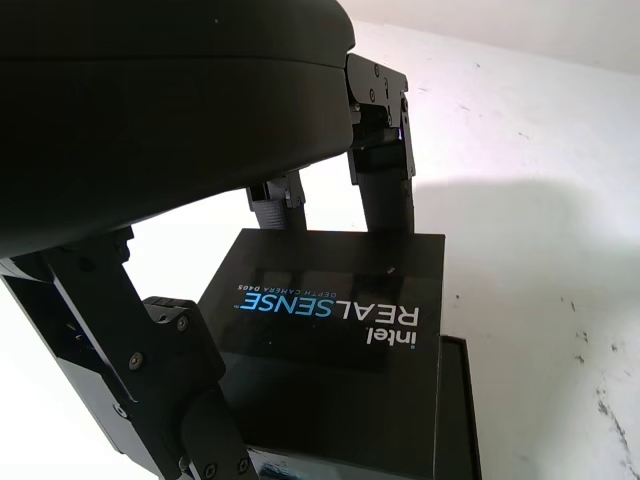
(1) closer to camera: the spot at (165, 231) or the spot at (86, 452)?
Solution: the spot at (86, 452)
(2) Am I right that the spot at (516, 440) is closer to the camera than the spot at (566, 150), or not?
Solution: yes
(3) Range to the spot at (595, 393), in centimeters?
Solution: roughly 24.2 cm
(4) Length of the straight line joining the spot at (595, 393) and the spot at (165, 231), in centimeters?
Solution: roughly 30.3 cm
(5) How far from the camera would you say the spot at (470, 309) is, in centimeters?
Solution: roughly 27.0 cm
